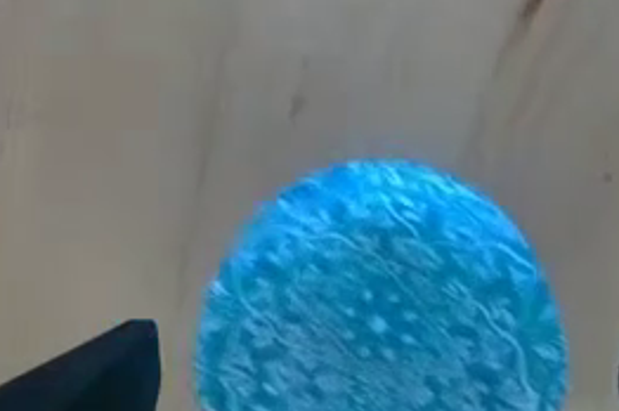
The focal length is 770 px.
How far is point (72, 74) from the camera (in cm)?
14.9
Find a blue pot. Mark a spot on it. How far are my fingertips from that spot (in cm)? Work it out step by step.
Where the fingertips would meet: pixel (387, 356), depth ≈ 11.0 cm
Blue pot: pixel (381, 346), depth ≈ 11.3 cm
Forward = object depth - fingertip depth = 11.3 - 11.0 = 0.3 cm
Right of the fingertips ≈ -0.1 cm
Down from the fingertips ≈ -0.1 cm
Straight-line distance = √(forward² + right² + down²) = √(0.3² + (-0.1)² + (-0.1)²) = 0.3 cm
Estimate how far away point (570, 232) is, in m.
0.149
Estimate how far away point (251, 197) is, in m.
0.153
